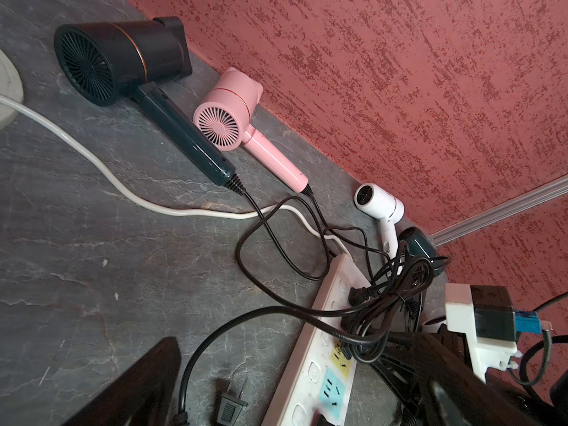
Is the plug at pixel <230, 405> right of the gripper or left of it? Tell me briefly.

Left, no doubt.

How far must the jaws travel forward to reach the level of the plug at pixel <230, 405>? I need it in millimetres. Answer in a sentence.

That'd be 51 mm.

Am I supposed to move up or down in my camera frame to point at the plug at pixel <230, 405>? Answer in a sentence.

That's a move down.

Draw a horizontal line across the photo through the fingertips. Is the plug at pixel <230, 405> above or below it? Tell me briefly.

The plug at pixel <230, 405> appears below the fingertips in the photo.

